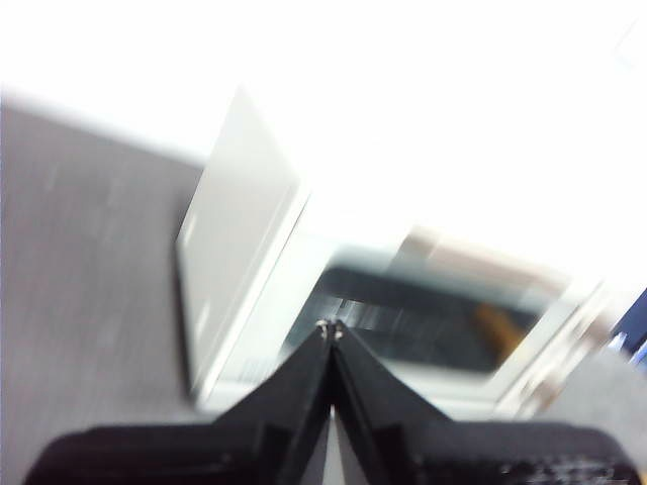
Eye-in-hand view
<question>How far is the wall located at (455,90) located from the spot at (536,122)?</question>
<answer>21.1 cm</answer>
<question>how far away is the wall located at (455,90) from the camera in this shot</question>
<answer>82.0 cm</answer>
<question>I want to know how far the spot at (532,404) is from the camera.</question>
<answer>46.4 cm</answer>
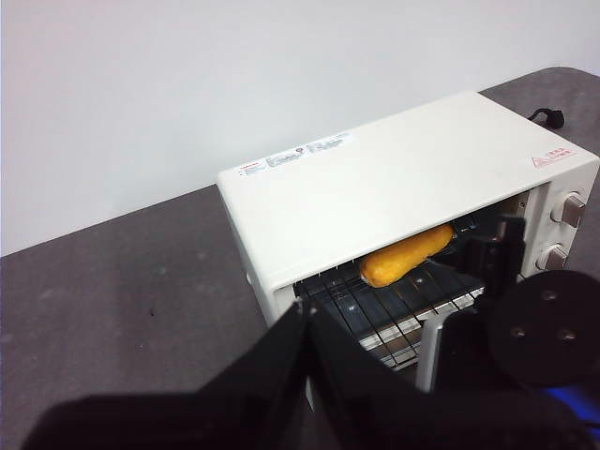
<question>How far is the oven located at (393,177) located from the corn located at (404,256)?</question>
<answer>8.5 cm</answer>
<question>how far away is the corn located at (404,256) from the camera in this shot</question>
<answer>41.5 cm</answer>
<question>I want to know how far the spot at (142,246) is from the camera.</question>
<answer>74.9 cm</answer>
